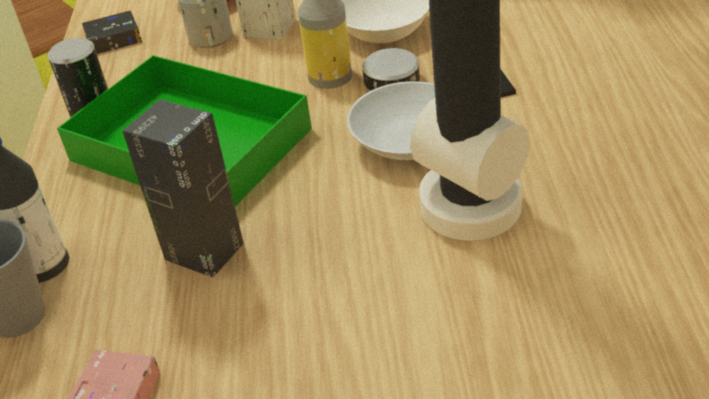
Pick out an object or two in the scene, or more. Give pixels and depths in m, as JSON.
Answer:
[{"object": "can", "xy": [77, 73], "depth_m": 1.249}, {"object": "bowl", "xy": [384, 18], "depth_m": 1.475}, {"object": "bin", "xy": [200, 90], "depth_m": 1.339}, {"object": "box", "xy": [185, 185], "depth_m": 0.961}]

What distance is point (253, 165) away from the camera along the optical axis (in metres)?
1.160

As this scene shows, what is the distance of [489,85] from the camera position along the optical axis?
0.948 meters

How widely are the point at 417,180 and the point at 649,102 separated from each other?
0.357 metres

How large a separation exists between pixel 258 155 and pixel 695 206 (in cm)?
55.1

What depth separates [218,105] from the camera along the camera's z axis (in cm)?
132.6

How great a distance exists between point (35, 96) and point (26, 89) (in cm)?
4.6

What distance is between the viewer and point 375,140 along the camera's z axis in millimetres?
1219

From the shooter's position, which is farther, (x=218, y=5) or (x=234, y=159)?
(x=218, y=5)

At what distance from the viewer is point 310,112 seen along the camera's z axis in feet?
4.253

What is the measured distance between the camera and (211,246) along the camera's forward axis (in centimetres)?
103.2

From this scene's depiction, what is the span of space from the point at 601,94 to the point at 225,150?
54.0 cm

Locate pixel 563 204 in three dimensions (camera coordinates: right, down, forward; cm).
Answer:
(25.8, 0.6, 109.3)

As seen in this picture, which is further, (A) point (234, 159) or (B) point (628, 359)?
(A) point (234, 159)

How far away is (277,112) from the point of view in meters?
1.278

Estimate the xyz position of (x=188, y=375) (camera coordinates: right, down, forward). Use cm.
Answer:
(-17.7, 18.8, 94.4)

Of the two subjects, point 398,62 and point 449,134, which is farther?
point 398,62

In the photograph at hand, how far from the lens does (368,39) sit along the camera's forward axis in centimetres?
139.4
